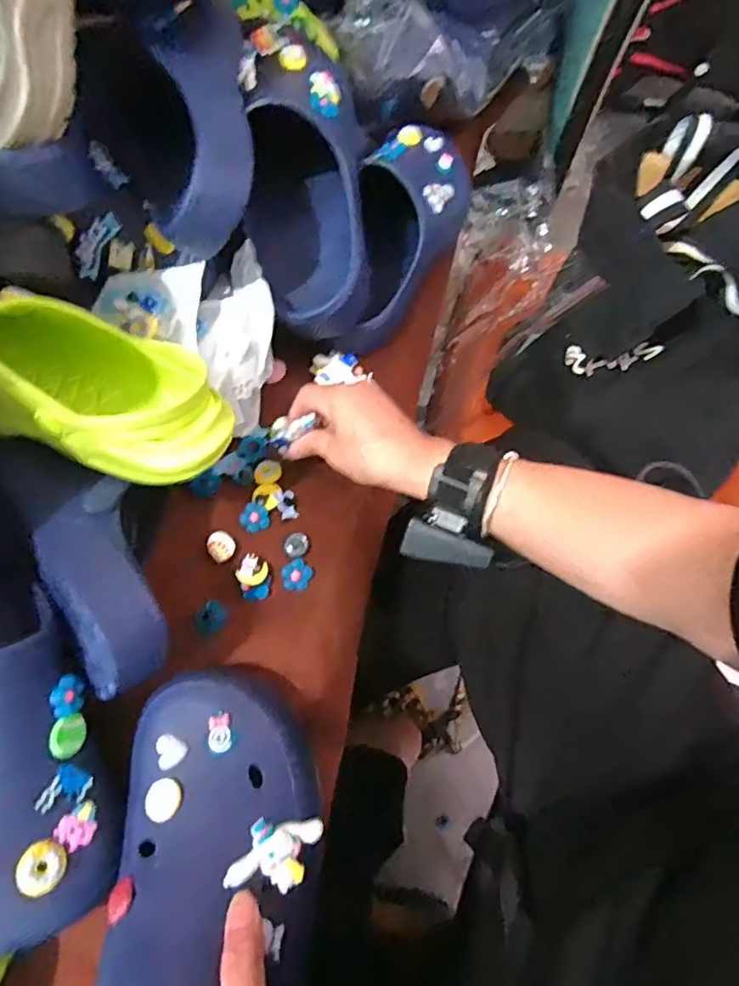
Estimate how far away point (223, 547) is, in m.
0.467
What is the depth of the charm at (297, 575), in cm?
46.3
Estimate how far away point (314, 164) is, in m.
0.451
